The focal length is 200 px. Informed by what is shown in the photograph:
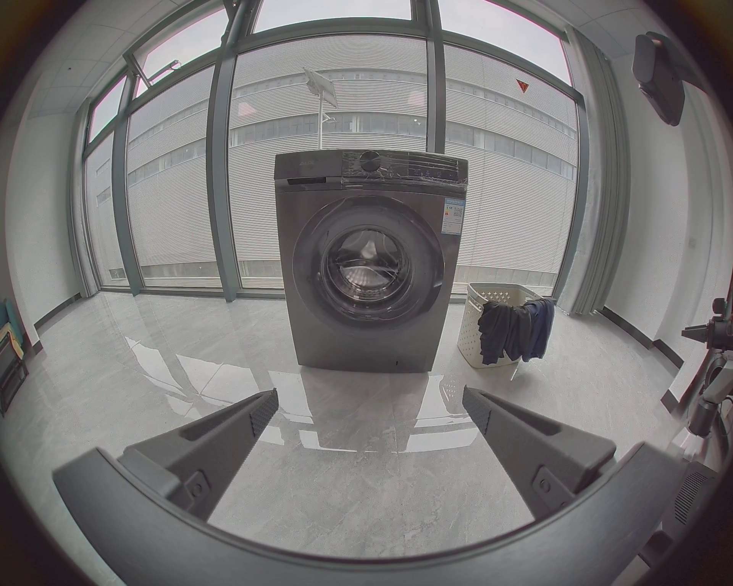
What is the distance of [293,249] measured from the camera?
0.609 metres

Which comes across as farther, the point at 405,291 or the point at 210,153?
the point at 210,153

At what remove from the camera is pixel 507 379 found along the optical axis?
0.758 metres

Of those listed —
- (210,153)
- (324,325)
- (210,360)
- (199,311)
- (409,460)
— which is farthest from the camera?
(199,311)

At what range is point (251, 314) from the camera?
1236mm

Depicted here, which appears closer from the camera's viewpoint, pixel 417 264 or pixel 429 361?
pixel 417 264

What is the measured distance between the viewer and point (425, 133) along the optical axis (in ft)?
3.387

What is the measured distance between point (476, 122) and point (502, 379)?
1.601 m

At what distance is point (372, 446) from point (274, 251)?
135.5 centimetres

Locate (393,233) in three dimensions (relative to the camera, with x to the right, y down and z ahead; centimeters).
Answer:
(8.3, -17.7, 57.9)

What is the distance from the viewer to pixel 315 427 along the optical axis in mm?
584

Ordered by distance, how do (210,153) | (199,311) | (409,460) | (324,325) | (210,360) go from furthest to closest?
(199,311) → (210,153) → (210,360) → (324,325) → (409,460)

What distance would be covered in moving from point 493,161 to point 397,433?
1706 mm

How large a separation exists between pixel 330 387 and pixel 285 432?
249 mm

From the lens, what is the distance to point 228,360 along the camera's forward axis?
0.828 m

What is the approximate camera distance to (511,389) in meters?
0.699

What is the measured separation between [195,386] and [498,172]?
7.176ft

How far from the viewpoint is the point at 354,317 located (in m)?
0.698

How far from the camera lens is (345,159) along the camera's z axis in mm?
493

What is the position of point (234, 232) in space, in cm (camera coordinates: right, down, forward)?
(-100.7, -46.4, 131.5)

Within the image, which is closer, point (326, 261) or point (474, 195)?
point (326, 261)

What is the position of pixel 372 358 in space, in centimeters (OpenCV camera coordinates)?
(2.8, 26.9, 78.5)

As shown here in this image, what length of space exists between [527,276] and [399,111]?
1657mm
